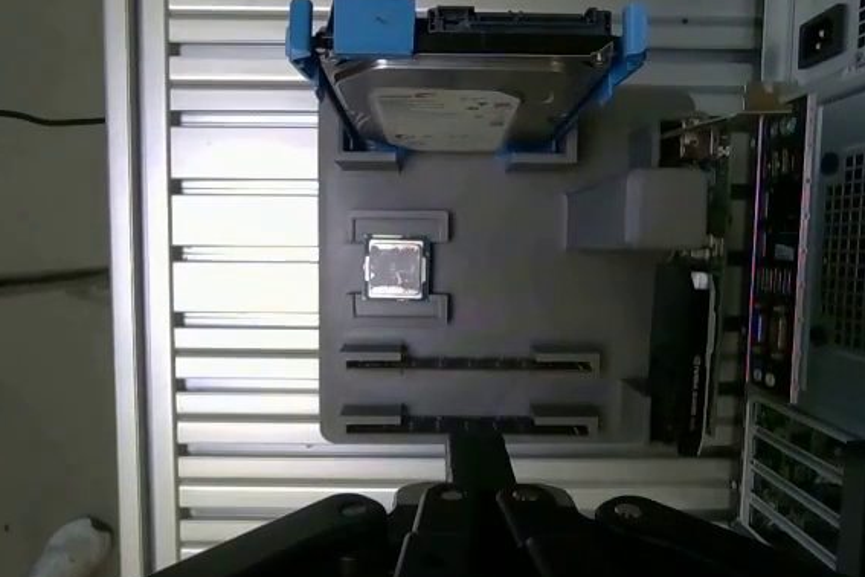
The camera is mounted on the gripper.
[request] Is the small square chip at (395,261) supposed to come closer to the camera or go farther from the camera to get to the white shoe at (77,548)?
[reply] farther
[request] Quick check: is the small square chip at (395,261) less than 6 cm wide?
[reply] yep
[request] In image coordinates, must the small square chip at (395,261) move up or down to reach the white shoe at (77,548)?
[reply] down
